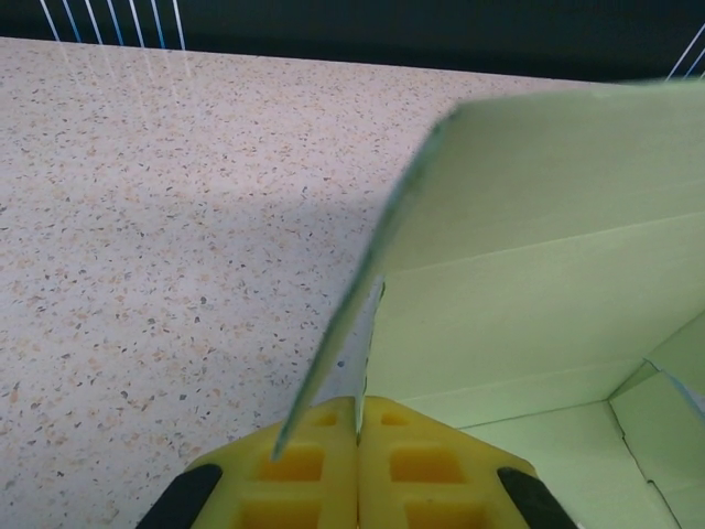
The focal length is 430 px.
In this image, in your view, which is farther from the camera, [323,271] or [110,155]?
[110,155]

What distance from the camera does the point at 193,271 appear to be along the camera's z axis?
23.6 cm

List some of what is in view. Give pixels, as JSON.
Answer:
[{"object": "paper box", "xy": [529, 254]}]

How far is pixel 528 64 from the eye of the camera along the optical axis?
0.44 m

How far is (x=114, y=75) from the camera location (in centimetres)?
34.7

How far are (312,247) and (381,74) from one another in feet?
0.72

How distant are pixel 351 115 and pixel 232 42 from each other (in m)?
0.15

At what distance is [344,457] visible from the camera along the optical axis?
0.07 meters

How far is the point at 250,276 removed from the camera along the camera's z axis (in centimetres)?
23.9

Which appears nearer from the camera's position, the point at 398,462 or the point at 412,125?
the point at 398,462

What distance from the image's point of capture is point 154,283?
0.751ft

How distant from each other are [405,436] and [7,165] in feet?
1.04

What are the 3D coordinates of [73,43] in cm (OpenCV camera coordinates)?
(-24.5, -19.3, 37.3)

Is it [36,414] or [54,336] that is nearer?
[36,414]

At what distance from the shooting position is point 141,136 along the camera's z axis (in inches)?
11.95

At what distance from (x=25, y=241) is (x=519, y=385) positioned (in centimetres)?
26.5

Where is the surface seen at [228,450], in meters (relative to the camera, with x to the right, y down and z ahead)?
(-0.020, 0.030, 0.068)

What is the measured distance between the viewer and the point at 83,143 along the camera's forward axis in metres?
0.29
